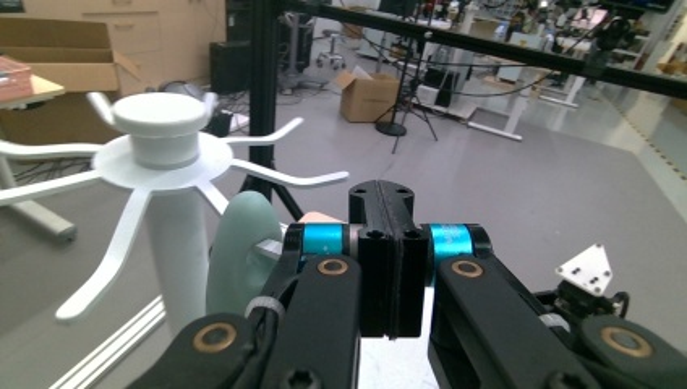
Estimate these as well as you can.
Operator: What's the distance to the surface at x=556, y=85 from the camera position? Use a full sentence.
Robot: The surface at x=556, y=85 lies at roughly 4.82 m from the camera.
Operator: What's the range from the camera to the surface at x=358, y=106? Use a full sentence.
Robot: The camera is separated from the surface at x=358, y=106 by 2.99 m.
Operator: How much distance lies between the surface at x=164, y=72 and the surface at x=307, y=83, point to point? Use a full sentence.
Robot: Between the surface at x=164, y=72 and the surface at x=307, y=83, the distance is 1.38 m.
